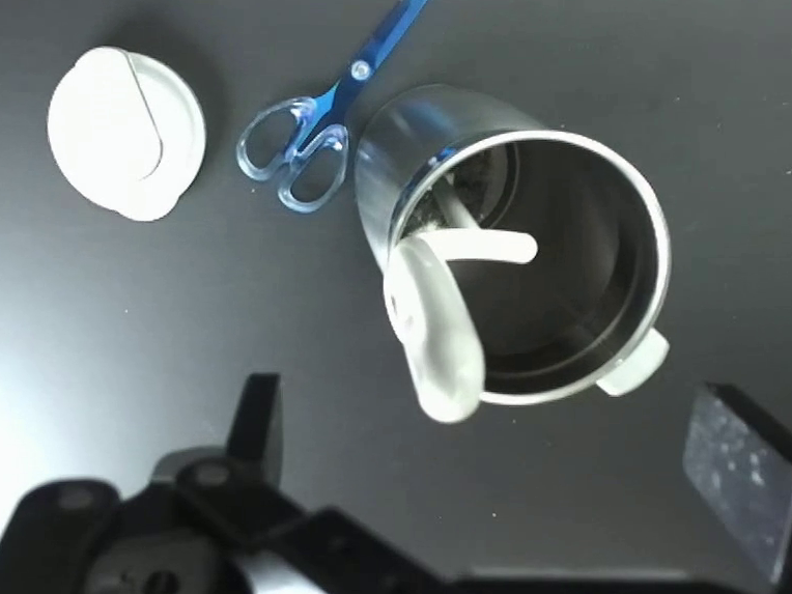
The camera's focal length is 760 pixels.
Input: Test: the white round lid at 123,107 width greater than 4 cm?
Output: Yes.
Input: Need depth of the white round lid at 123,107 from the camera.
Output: 42.1 cm.
